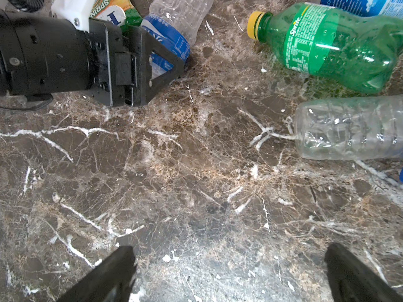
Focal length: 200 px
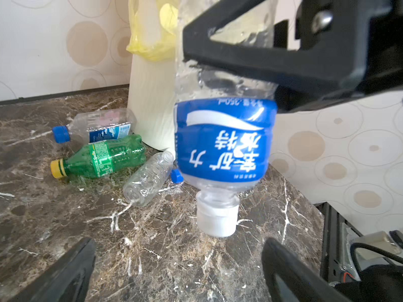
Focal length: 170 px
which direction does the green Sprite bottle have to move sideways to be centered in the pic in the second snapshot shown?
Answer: right
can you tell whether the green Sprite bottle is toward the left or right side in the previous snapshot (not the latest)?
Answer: right
